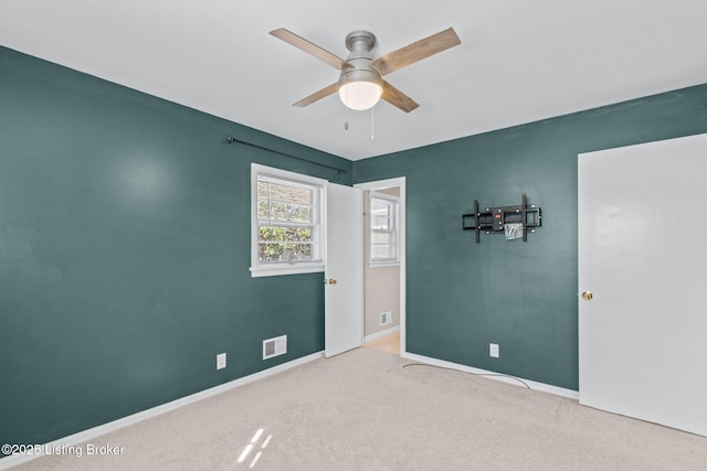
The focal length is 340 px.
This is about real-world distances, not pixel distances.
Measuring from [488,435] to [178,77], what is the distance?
11.1 feet

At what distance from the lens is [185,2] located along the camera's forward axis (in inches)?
65.9

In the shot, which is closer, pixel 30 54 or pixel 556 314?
pixel 30 54

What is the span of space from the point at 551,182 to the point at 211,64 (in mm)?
3002

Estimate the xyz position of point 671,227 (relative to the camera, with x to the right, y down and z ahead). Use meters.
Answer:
(2.35, -0.06, 2.51)

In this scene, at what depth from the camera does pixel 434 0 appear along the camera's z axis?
1.64 metres

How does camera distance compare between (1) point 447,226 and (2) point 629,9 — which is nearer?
(2) point 629,9

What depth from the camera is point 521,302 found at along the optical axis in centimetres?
331

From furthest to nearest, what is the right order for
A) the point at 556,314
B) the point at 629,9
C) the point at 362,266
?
the point at 362,266 > the point at 556,314 > the point at 629,9

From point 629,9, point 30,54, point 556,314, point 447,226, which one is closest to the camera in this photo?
point 629,9

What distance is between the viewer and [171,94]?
8.89 ft

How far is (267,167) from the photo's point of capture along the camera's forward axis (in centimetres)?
357

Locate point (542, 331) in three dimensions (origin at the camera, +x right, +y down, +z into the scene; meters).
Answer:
(1.78, 0.90, 3.19)

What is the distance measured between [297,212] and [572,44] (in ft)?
9.57

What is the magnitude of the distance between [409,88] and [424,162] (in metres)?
1.53

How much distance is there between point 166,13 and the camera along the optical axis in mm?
1752

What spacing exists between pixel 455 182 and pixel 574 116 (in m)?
1.22

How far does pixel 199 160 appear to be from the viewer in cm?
302

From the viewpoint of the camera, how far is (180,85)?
2.55 m

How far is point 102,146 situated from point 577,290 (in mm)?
4019

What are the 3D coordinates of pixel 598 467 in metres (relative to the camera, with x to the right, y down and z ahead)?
(1.48, 1.40, 2.05)

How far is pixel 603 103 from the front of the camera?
9.35 ft

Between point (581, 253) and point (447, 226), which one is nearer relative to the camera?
point (581, 253)
